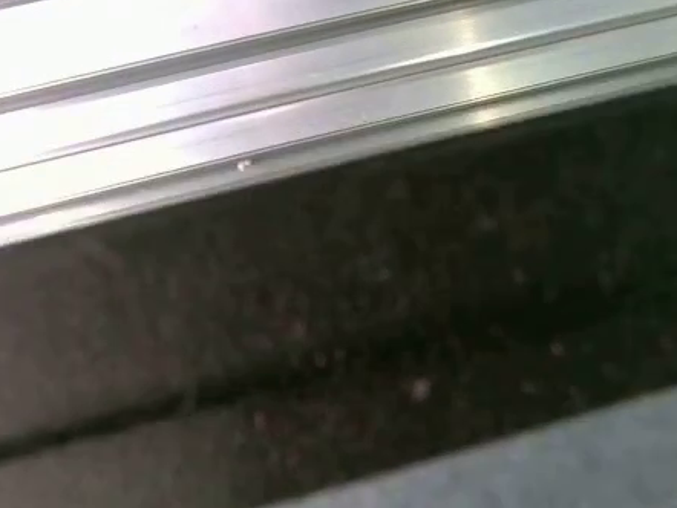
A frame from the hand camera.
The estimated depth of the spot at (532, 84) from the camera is 212 mm.
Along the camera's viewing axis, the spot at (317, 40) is 211 mm out.
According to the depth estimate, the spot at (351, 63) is 211 mm from the camera.
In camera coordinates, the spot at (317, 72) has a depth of 210 mm.
